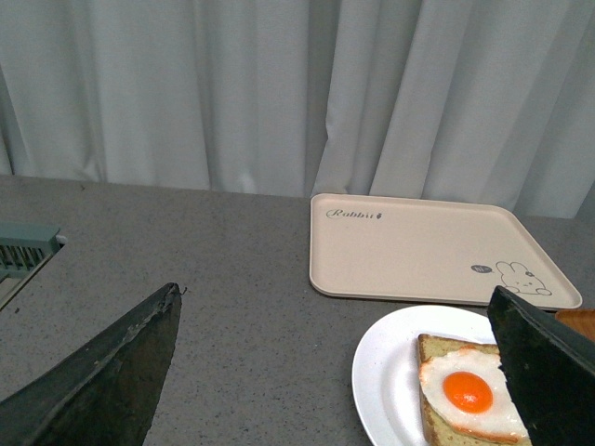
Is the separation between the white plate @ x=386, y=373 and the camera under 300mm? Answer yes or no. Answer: No
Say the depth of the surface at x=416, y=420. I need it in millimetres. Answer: I'd estimate 348mm.
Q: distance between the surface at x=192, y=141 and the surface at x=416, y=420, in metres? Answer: That's roughly 0.551m.
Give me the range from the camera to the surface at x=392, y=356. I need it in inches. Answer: About 15.5in from the camera.
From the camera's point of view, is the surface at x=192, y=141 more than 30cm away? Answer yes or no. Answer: Yes
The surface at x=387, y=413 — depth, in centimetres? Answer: I'd estimate 34.2cm.
